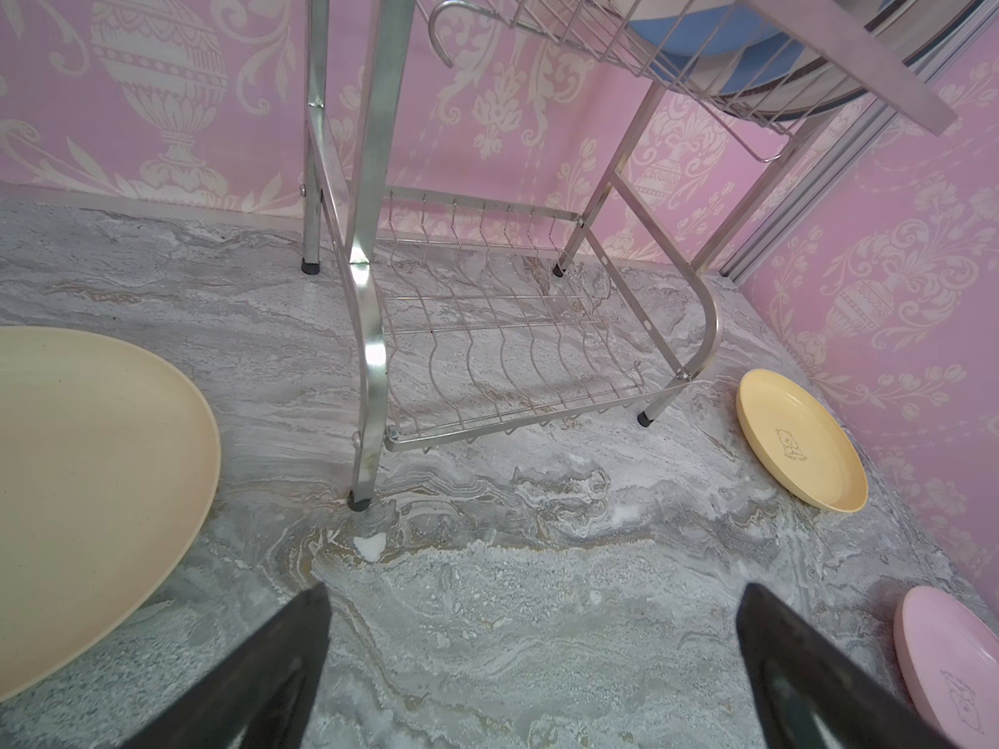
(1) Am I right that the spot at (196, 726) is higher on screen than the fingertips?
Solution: No.
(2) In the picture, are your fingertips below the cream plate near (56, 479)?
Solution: Yes.
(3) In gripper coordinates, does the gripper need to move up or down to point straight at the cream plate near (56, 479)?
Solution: It's down.
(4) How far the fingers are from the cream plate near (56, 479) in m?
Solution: I estimate 0.308 m.
